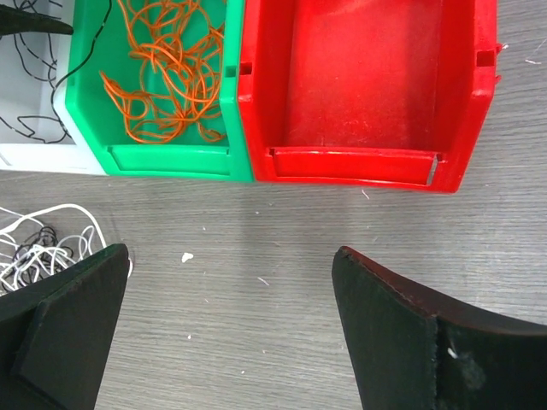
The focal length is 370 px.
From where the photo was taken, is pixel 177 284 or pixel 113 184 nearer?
pixel 177 284

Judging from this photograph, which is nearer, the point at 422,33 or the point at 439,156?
the point at 439,156

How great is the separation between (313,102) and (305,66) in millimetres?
28

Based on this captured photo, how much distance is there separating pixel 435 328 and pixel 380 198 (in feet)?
0.61

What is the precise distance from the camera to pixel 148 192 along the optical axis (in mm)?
301

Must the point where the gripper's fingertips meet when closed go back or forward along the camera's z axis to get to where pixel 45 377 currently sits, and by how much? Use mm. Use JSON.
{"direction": "back", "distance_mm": 68}

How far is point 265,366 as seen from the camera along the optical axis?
0.885ft

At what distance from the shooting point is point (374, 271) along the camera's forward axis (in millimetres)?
115

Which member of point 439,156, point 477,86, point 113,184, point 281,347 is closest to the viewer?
point 477,86

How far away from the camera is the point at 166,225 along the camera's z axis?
0.29 meters

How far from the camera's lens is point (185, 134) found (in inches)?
11.29

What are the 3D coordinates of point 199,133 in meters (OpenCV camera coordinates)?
(-0.058, -0.055, 0.282)

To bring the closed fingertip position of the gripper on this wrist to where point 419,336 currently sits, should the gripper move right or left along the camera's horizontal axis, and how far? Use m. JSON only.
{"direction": "right", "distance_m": 0.051}

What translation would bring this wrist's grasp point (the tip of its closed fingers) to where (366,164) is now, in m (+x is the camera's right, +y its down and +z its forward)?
(0.072, -0.043, 0.073)

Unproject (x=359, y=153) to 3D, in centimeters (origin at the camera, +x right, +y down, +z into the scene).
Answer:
(4.8, -2.9, 21.8)

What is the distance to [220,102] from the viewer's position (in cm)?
20.4

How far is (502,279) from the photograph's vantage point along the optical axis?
238 mm

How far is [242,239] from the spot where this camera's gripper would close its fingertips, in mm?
132

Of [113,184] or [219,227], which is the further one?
[113,184]

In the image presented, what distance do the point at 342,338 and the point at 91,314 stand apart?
0.630 feet

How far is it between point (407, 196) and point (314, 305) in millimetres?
97

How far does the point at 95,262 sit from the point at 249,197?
172 mm

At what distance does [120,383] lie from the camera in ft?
0.98

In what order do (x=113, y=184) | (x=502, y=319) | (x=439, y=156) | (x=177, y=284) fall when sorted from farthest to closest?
1. (x=113, y=184)
2. (x=177, y=284)
3. (x=439, y=156)
4. (x=502, y=319)

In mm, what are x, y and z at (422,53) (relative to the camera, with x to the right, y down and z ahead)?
(97, -99, 254)

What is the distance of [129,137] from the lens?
0.910ft

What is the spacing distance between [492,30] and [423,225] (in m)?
0.12
